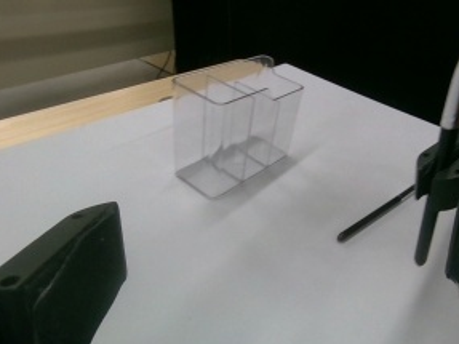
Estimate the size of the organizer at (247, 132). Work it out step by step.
Actual size ~ 12.2 cm
Edges: (237, 61), (240, 183)
Size in pixels = sqrt((240 - 237)**2 + (183 - 61)**2) = 122 px
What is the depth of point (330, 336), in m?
0.241
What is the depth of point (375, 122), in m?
0.506
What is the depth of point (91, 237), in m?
0.074
